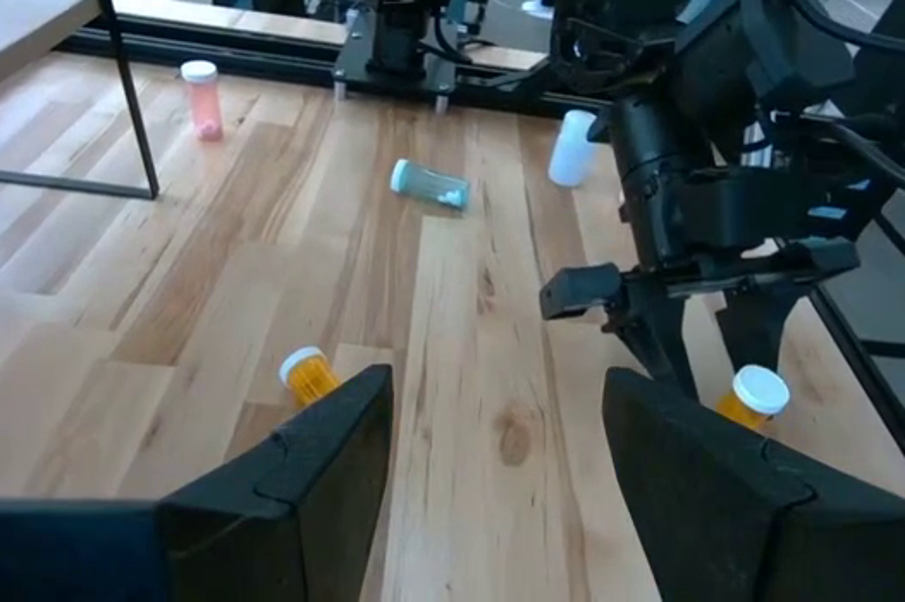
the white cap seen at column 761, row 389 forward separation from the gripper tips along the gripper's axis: 15 cm
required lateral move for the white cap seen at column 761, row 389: right
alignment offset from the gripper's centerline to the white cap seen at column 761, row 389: right by 14 cm, then down by 9 cm
